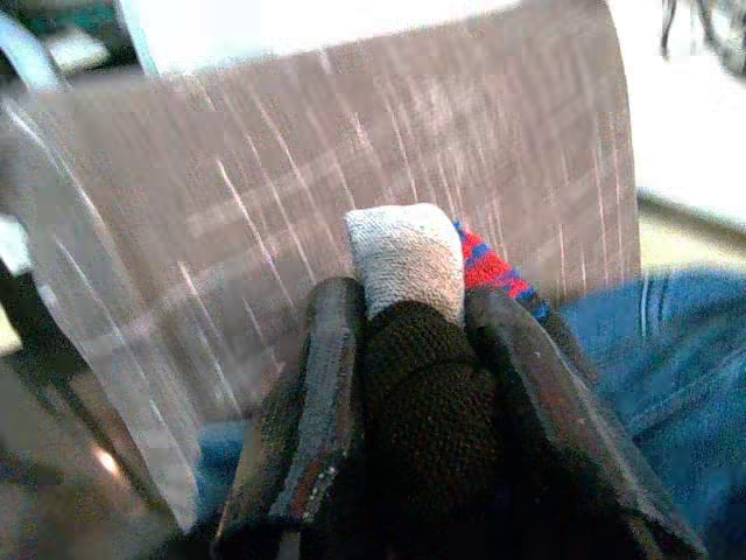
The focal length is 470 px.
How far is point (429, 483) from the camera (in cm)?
6.0
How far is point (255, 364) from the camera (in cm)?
18.7
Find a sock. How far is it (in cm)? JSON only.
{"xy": [408, 259], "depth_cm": 8.8}
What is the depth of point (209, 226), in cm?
17.7
